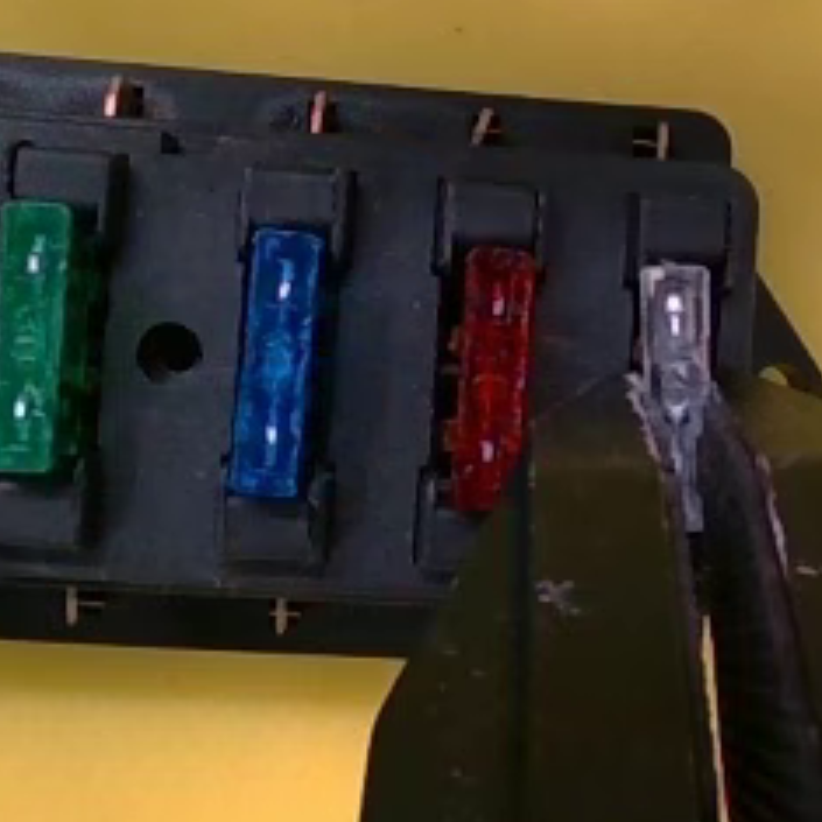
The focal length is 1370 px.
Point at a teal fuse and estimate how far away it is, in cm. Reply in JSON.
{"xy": [40, 390], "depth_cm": 10.0}
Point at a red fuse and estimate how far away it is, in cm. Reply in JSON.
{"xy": [498, 274], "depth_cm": 10.6}
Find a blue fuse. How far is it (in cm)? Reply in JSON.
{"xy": [274, 407], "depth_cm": 10.3}
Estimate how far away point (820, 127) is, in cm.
13.7
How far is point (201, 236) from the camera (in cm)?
10.7
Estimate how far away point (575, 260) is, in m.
0.109
